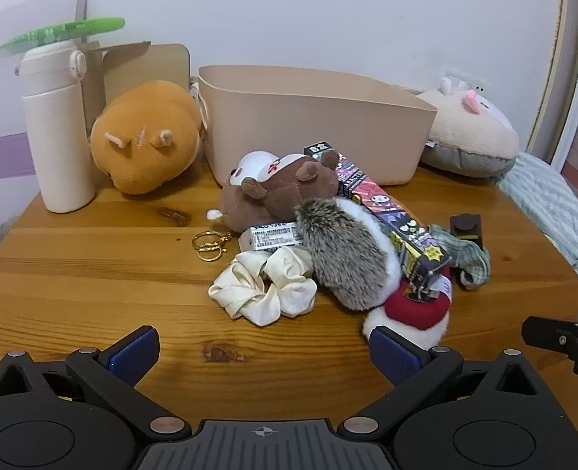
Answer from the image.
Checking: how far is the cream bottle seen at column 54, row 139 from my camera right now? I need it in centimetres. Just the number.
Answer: 24.7
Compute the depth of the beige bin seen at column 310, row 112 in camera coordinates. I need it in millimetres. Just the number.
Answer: 308
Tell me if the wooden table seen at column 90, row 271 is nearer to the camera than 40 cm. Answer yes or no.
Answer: Yes.
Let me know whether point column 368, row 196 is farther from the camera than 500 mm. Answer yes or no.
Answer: No.
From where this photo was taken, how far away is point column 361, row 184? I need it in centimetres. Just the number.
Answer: 25.7
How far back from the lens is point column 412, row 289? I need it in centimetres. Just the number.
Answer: 20.9
